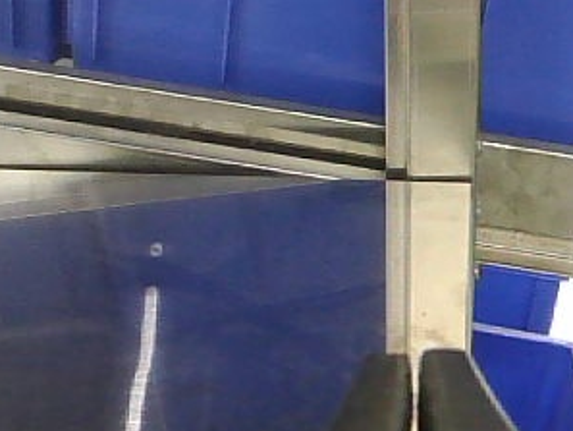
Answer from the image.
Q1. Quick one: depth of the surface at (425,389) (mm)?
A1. 106

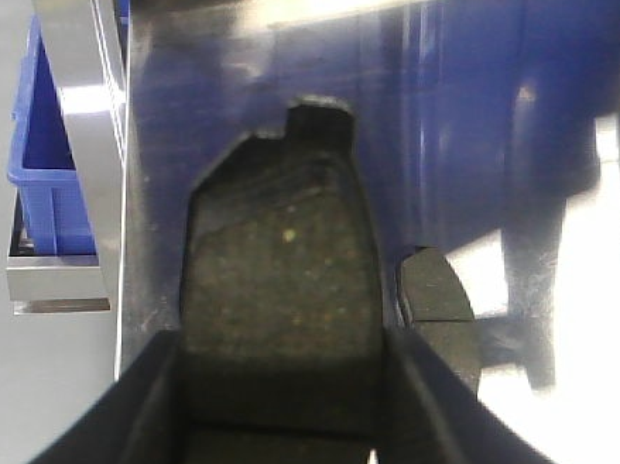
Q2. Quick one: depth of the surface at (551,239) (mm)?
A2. 420

